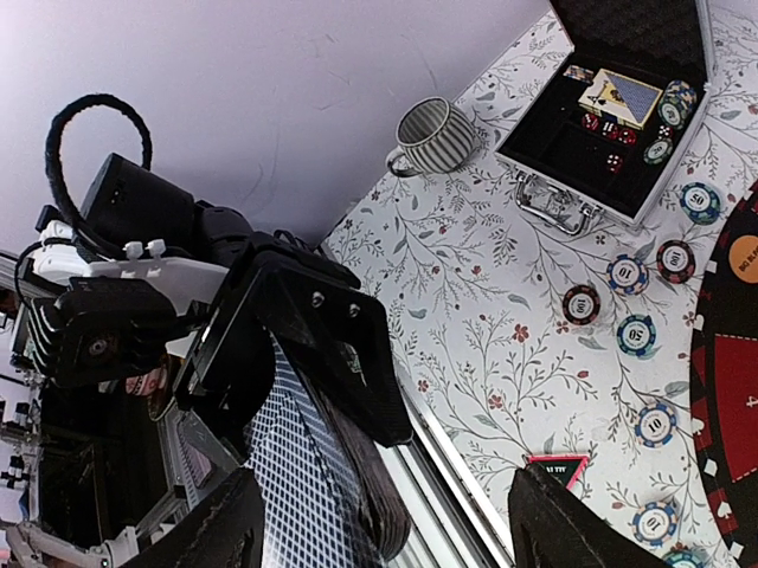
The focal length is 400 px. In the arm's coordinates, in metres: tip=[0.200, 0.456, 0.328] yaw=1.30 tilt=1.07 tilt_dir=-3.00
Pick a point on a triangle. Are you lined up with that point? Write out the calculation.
Triangle: pixel (564, 468)
Spot straight below the gripper: (587, 463)
Error right in the picture ≈ -0.023 m
Error up in the picture ≈ 0.000 m
Picture right, in the arm's axes = (cos(yaw), sin(yaw)) = (cos(1.30), sin(1.30)) = (0.267, 0.964)
Picture up, in the arm's axes = (-sin(yaw), cos(yaw)) = (-0.964, 0.267)
Move = error right × picture right + error up × picture up = -0.023 × (0.267, 0.964) + 0.000 × (-0.964, 0.267) = (-0.006, -0.022) m
Goal = tip + move = (0.200, 0.456) + (-0.006, -0.022) = (0.194, 0.434) m
Length of the move = √((-0.006)² + (-0.022)²) = 0.023 m
Lined up (within 0.02 m)? 0.023 ≥ 0.02, so no
